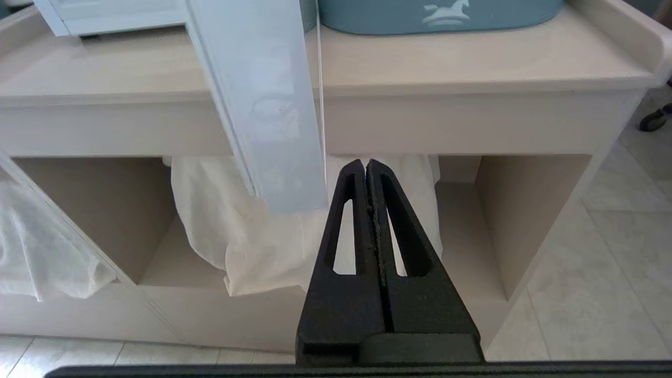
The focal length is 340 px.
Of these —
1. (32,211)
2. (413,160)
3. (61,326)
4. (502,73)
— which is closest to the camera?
(502,73)

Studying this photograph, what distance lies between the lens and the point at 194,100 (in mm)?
388

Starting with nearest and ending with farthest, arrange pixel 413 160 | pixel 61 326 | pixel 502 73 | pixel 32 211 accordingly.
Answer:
pixel 502 73, pixel 413 160, pixel 32 211, pixel 61 326

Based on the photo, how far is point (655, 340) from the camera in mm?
1006

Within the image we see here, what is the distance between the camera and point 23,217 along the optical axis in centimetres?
75.7

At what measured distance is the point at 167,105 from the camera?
15.66 inches

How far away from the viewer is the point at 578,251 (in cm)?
119.7

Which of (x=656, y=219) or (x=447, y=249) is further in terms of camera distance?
(x=656, y=219)

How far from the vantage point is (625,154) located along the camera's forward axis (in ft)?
4.83

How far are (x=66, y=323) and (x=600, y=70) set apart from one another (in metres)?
1.37

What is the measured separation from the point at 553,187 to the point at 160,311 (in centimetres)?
92.6

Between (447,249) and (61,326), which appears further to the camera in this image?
(61,326)

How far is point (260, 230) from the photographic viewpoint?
70.2 cm

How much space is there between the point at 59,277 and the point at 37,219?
0.490ft

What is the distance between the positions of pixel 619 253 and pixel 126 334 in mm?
1667

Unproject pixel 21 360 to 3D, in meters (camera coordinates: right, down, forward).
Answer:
(-1.014, 0.555, 1.097)

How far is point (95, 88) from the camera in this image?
0.40 meters

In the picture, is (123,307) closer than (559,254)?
Yes

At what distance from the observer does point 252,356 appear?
1.02 metres

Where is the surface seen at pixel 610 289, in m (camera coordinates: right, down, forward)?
(0.906, 0.332, 1.107)

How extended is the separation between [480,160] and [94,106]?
31.44 inches

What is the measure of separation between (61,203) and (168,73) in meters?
0.38

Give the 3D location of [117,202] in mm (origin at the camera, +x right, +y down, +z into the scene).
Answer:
(-468, 30, 726)
